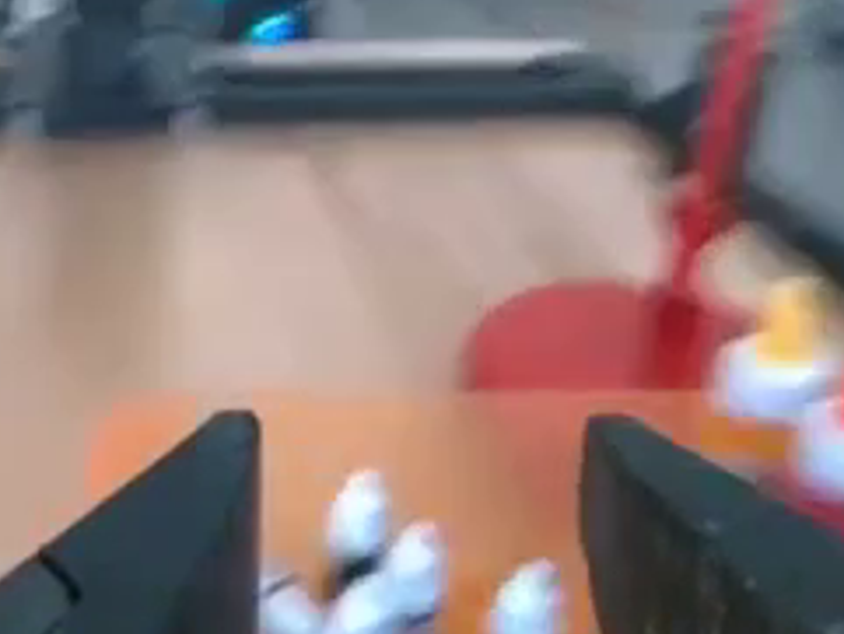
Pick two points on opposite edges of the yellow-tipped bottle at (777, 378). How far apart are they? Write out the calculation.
Actual size ~ 3.0 cm
Opposite edges: (727, 346), (812, 401)
Size in pixels = sqrt((812 - 727)**2 + (401 - 346)**2) = 101 px
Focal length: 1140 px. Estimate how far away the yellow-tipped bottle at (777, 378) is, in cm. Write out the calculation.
Depth = focal length * actual size / size in pixels = 1140 * 3.0 / 101 = 33.9 cm
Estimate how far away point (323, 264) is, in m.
0.588
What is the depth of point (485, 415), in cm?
36.5
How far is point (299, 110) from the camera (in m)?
0.806
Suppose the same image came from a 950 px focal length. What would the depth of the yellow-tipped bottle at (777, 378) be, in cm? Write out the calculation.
Depth = focal length * actual size / size in pixels = 950 * 3.0 / 101 = 28.2 cm
